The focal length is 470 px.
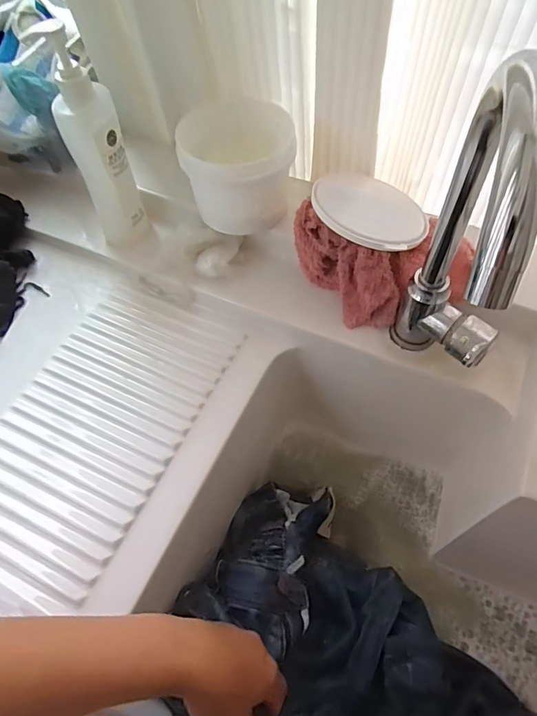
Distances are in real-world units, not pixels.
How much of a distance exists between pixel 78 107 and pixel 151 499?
377mm

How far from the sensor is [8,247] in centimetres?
57.2

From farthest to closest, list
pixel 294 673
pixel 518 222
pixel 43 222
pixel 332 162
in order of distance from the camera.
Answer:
pixel 43 222
pixel 332 162
pixel 294 673
pixel 518 222

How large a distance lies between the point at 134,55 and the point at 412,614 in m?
0.700

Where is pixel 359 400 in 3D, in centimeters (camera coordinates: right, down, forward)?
(11.5, 5.3, 58.8)

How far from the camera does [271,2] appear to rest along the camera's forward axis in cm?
42.3

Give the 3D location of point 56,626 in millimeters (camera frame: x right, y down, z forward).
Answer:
(-139, 175, 305)

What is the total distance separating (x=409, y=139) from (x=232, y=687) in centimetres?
55.7

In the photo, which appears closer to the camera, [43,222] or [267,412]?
[267,412]

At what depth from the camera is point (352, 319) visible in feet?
1.655

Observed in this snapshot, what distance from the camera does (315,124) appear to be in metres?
0.515

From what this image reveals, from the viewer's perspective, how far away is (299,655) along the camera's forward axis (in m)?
0.462

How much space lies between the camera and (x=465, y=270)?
47.4cm

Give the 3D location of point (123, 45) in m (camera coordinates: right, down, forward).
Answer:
(-0.167, -0.360, 0.539)

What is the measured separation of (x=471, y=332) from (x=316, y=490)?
26.6 cm

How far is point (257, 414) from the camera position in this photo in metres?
0.511

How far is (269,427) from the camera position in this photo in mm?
563

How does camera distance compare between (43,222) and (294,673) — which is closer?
(294,673)

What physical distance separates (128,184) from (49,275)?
0.504 feet

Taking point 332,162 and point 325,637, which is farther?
point 332,162

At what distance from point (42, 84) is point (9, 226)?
0.552 ft

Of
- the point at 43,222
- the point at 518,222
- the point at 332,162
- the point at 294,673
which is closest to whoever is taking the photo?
the point at 518,222

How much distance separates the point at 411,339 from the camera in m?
0.485
